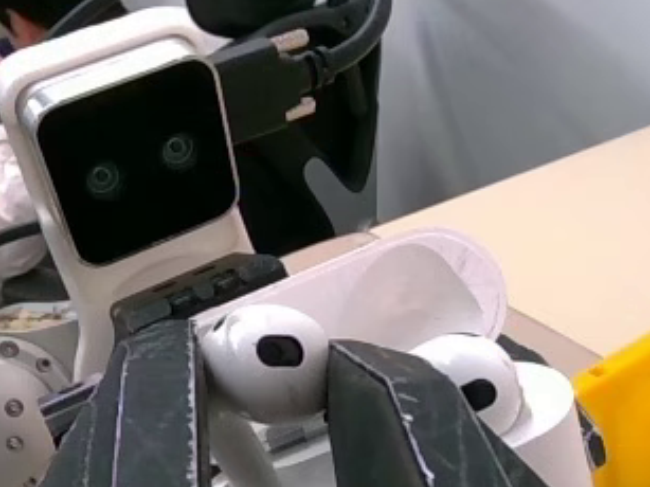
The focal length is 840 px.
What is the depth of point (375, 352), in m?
0.094
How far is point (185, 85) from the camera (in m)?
0.177
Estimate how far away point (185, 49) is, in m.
0.176
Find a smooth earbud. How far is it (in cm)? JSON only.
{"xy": [471, 361], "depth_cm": 11.8}
